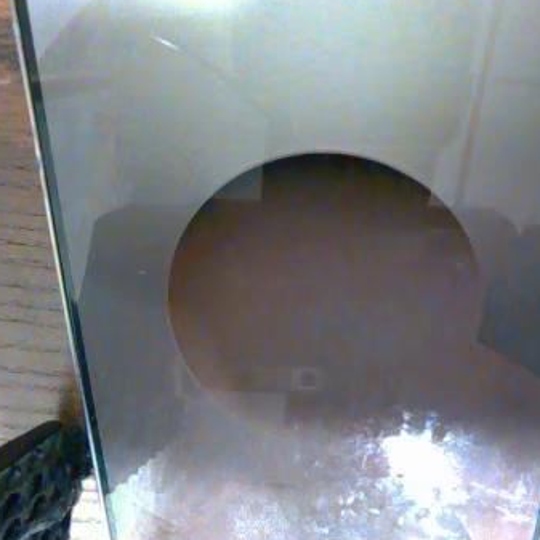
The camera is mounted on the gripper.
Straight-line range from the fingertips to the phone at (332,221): 4.7 centimetres.
